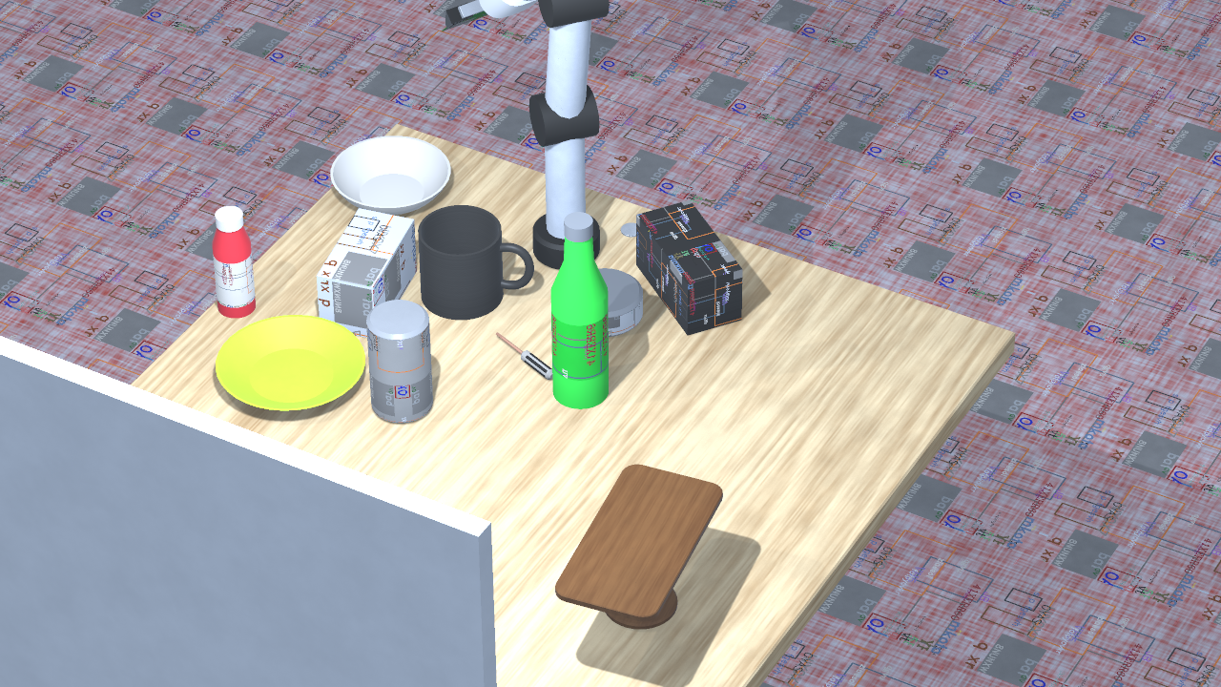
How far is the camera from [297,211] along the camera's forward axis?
552.0 centimetres

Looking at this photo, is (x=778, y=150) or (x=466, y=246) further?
(x=778, y=150)

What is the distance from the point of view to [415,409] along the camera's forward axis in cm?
414.6

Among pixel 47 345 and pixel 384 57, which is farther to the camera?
pixel 384 57

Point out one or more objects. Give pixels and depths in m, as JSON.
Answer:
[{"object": "mug", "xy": [465, 262], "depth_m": 4.241}]

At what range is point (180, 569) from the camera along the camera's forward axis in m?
3.359

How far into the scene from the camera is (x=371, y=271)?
4.238 meters

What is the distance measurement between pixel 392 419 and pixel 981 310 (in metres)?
1.404

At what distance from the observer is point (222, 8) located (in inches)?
232.70

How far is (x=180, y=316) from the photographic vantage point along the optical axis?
534.0 centimetres

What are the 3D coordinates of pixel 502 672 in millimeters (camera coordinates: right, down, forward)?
(-107, 325, 3865)

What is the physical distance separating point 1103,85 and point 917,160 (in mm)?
338

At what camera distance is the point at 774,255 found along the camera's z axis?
437.7cm

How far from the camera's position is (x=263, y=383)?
13.794ft

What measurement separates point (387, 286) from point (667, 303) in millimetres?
308

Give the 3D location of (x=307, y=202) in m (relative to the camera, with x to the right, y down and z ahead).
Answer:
(-0.429, -0.199, 5.535)

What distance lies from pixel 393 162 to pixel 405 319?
437 mm

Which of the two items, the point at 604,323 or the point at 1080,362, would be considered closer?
the point at 604,323
